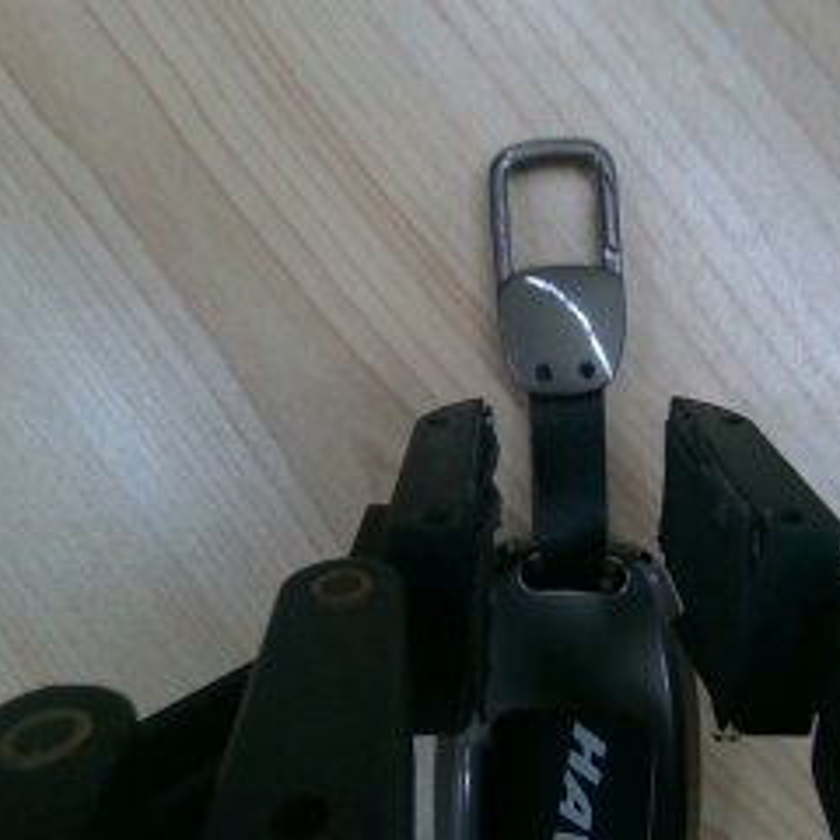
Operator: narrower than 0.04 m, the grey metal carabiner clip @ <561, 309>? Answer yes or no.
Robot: yes
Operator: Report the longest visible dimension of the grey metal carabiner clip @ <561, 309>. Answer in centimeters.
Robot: It comes to about 4.3 cm.
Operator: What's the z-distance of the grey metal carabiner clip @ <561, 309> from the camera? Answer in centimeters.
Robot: Roughly 12.2 cm from the viewpoint.
